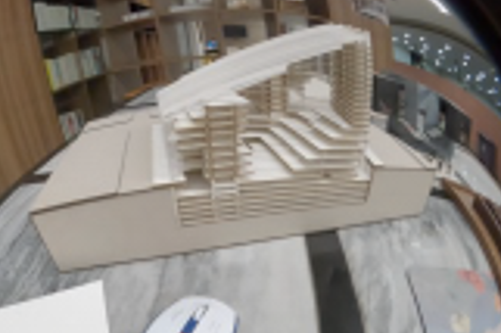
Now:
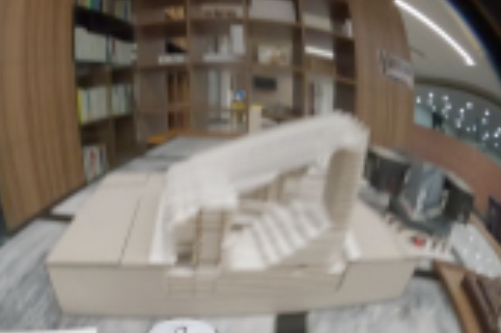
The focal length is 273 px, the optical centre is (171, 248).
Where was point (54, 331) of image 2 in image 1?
[52, 294]
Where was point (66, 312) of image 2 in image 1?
[64, 270]
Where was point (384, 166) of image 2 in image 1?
[378, 86]
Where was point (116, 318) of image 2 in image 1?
[123, 265]
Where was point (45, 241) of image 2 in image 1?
[30, 202]
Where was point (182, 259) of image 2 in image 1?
[191, 177]
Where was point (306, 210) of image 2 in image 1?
[318, 116]
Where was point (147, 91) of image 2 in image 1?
[116, 51]
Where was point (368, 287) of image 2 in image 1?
[393, 199]
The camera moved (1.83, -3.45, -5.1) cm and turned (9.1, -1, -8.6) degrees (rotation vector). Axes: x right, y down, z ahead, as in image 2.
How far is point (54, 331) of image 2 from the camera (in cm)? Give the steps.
Match in image 1: (52, 294)
Lens distortion: too large to triangulate
Depth by eye ≈ 31.9 cm
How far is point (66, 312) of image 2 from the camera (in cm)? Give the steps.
Match in image 1: (64, 270)
Lens distortion: too large to triangulate
Depth by eye ≈ 34.4 cm
